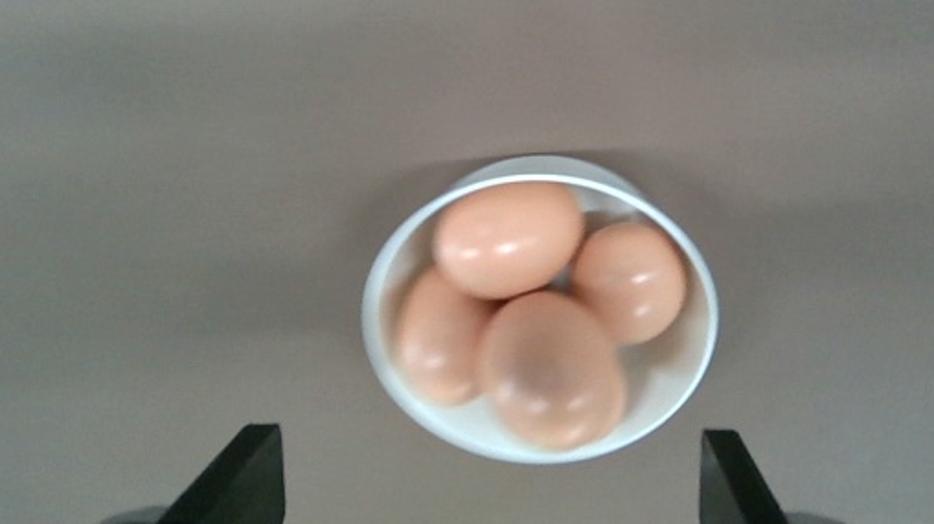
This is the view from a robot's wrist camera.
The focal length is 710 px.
| the bowl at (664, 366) offset from gripper (L/R) (cm; use signs: + is right) | +5.5 |
| the bowl depth along approach from the jaw tips (cm) | 9.2 |
